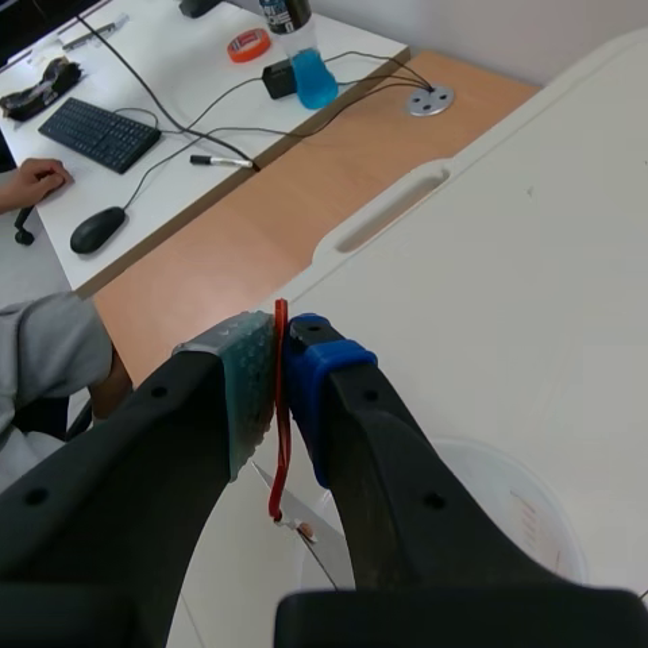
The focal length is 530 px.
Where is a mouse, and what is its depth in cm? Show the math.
Pixel: (91, 235)
Opposite edges: (74, 251), (119, 206)
Size in the image = sqrt((119 - 74)^2 + (251 - 206)^2) = 64 px
Actual size ≈ 10.7 cm
Depth = focal length * actual size / size in the image = 530 * 10.7 / 64 = 88.6 cm
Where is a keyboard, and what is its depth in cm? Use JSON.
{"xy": [110, 138], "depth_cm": 106.3}
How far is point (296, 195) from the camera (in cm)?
80.0
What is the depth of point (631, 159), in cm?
35.1
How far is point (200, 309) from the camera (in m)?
0.732
